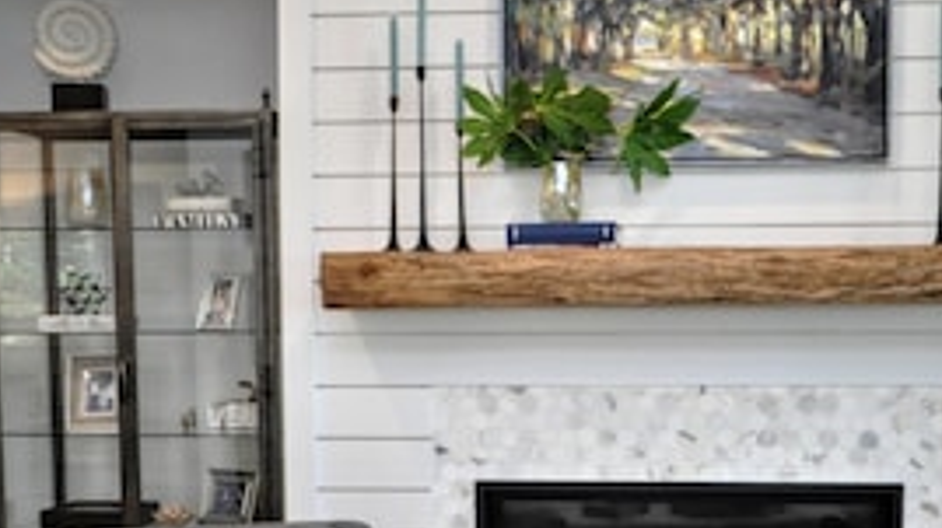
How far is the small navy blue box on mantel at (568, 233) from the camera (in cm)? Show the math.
Edge pixels: (505, 234), (617, 233)
Real size ≈ 29.9 cm
Size in the image = √((617 − 505)² + (234 − 233)²) = 112 px
Focal length ≈ 1310 px
Distance = focal length × real size ÷ size in the image = 1310 × 29.9 ÷ 112 = 349.7 cm
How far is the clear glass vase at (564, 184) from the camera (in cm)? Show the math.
Edge pixels: (562, 155), (562, 223)
Real size ≈ 18.3 cm
Size in the image = 223 − 155 = 68 px
Distance = focal length × real size ÷ size in the image = 1310 × 18.3 ÷ 68 = 352.5 cm
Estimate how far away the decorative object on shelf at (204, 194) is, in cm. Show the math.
Edge pixels: (157, 215), (251, 215)
Real size ≈ 28.4 cm
Size in the image = 251 − 157 = 94 px
Distance = focal length × real size ÷ size in the image = 1310 × 28.4 ÷ 94 = 395.8 cm
